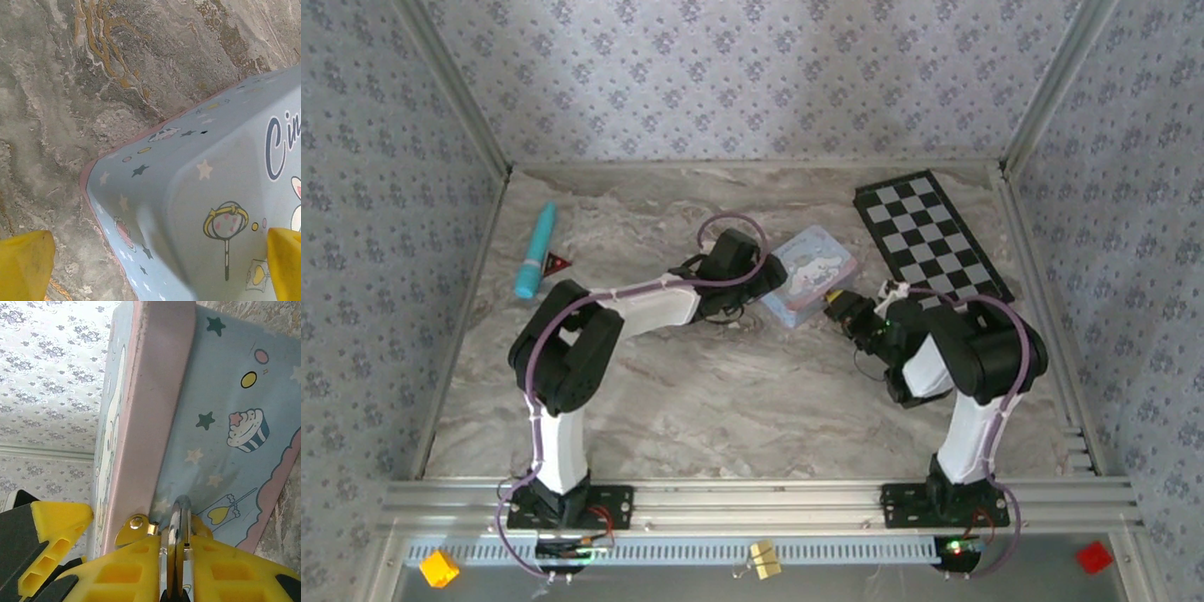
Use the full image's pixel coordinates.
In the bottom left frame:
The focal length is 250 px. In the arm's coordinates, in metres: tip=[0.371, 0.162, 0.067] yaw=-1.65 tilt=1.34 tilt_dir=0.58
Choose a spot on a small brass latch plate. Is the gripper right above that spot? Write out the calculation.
Small brass latch plate: at (136, 523)
Where the gripper would land: (278, 548)
Error right in the image ~ -0.006 m
Error up in the image ~ 0.010 m
Image right, in the arm's axes = (cos(yaw), sin(yaw)) = (cos(-1.65), sin(-1.65)) = (-0.079, -0.997)
Image up, in the arm's axes = (-sin(yaw), cos(yaw)) = (0.997, -0.079)
Move = error right * image right + error up * image up = -0.006 * (-0.079, -0.997) + 0.010 * (0.997, -0.079) = (0.010, 0.005) m
Target = tip + move = (0.371, 0.162) + (0.010, 0.005) = (0.381, 0.167) m
Length of the move = sqrt(0.010**2 + 0.005**2) = 0.011 m
Lined up (within 0.02 m)? 0.011 < 0.02, so yes
